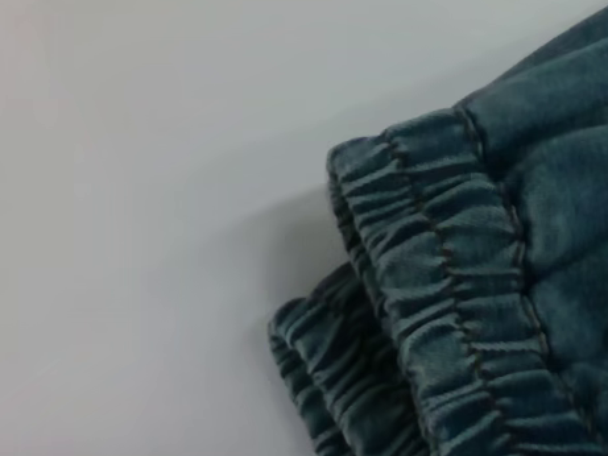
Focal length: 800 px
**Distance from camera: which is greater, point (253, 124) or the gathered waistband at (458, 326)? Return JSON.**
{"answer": "point (253, 124)"}

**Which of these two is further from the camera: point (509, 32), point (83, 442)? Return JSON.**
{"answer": "point (509, 32)"}

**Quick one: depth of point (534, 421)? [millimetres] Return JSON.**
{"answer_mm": 194}

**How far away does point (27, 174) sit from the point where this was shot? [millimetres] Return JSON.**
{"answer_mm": 296}

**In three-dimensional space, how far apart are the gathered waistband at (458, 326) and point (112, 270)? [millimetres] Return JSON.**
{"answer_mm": 125}

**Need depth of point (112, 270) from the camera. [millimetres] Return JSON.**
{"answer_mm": 273}

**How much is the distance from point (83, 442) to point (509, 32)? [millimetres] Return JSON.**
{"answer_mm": 200}

